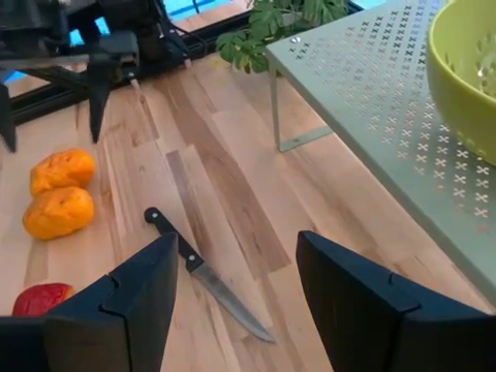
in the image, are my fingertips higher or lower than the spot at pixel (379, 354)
Higher.

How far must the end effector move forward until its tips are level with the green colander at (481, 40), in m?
0.132 m.

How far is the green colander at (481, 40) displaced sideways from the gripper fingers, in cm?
Right: 15.8 cm.

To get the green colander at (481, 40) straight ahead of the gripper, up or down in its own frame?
Up.

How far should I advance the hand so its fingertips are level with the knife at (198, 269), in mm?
212 mm.

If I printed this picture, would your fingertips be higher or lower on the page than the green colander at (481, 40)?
Lower.

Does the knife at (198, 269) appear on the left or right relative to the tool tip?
Left.

